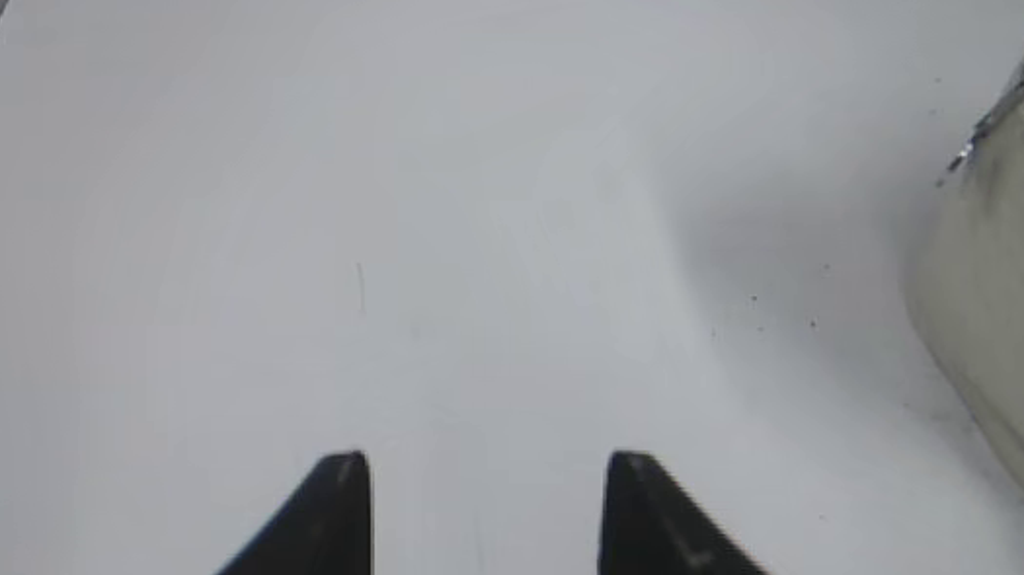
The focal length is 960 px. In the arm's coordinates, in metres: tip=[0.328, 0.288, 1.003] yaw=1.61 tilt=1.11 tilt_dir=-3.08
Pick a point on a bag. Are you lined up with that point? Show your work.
Bag: at (995, 295)
Spot straight below the gripper: below the image
Gap right in the image ≈ 0.195 m
Gap up in the image ≈ 0.189 m
Image right, in the arm's axes = (cos(yaw), sin(yaw)) = (cos(1.61), sin(1.61)) = (-0.039, 0.999)
Image up, in the arm's axes = (-sin(yaw), cos(yaw)) = (-0.999, -0.039)
Move = gap right × image right + gap up × image up = 0.195 × (-0.039, 0.999) + 0.189 × (-0.999, -0.039) = (-0.196, 0.187) m
Goal = tip + move = (0.328, 0.288) + (-0.196, 0.187) = (0.132, 0.475) m
Distance to move = √((-0.196)² + 0.187²) = 0.271 m
Lined up (within 0.02 m)? 0.271 ≥ 0.02, so no
